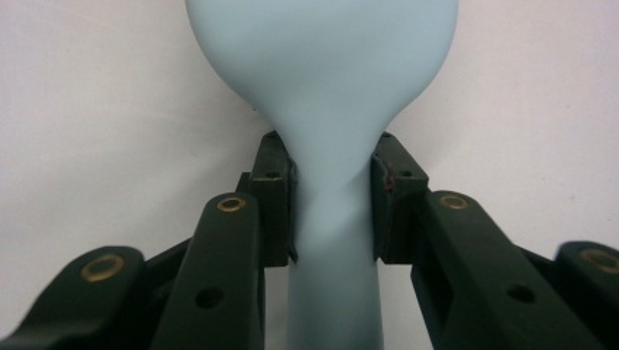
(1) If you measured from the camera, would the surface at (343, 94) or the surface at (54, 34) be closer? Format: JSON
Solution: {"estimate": "surface at (343, 94)"}
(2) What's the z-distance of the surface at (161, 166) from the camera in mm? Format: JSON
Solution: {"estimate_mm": 116}
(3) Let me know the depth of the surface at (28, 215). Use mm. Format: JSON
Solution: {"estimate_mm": 111}
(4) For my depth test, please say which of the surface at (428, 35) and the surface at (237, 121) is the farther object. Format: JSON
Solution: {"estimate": "surface at (237, 121)"}
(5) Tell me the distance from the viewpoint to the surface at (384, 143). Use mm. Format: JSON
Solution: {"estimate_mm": 99}
